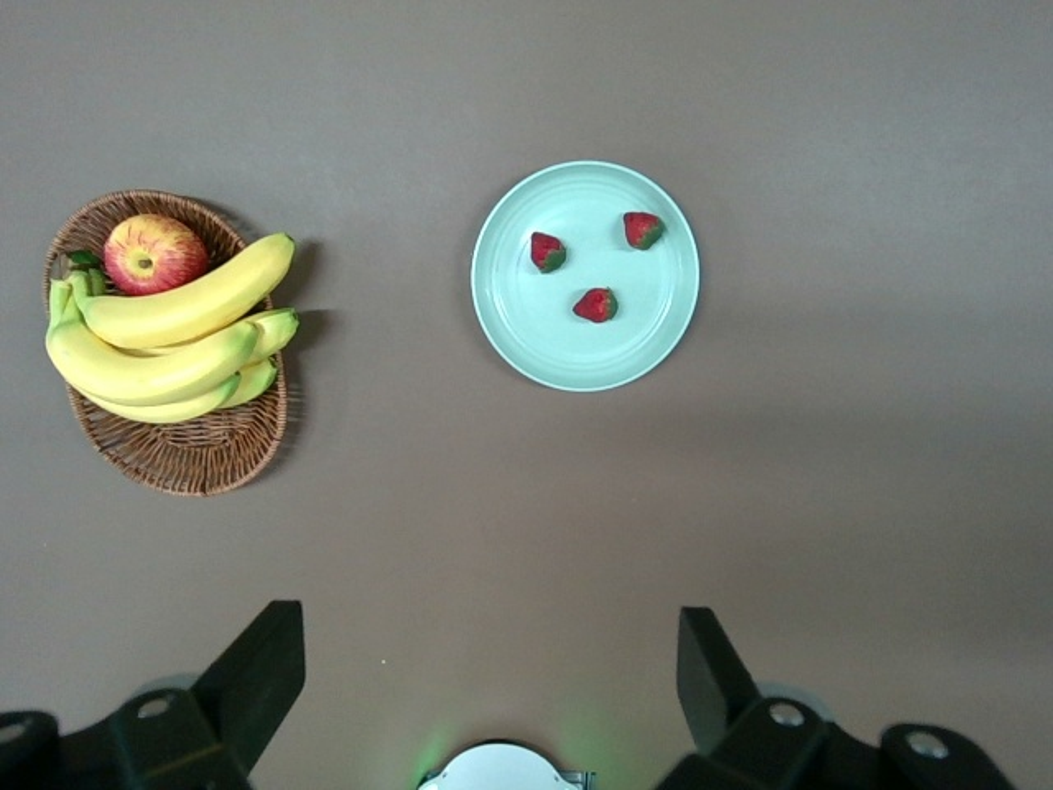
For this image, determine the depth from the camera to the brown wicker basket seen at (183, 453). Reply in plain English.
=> About 0.621m from the camera.
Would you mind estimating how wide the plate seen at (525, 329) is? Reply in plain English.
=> Looks like 0.200m.
